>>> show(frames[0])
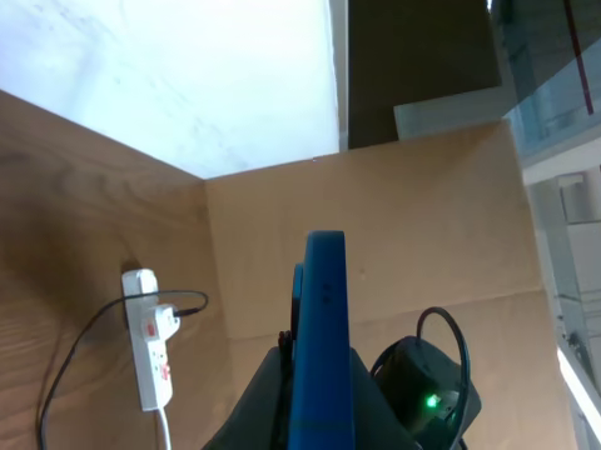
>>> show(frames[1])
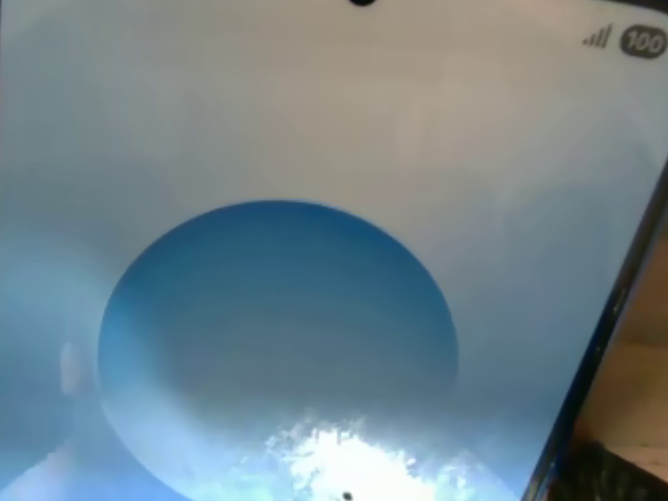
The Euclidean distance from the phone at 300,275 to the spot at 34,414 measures 42 mm.
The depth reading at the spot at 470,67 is 75 mm.
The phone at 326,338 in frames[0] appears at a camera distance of 77 mm.
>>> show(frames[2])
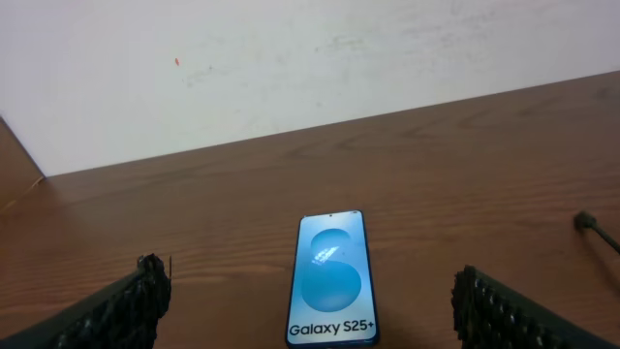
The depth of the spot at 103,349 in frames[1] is 82 mm.
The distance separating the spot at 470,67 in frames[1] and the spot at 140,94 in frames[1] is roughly 37 mm.
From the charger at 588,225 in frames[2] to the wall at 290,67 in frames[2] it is 462 mm.
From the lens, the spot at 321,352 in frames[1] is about 85 mm away.
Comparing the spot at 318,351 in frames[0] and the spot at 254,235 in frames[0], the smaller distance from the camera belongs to the spot at 318,351 in frames[0].
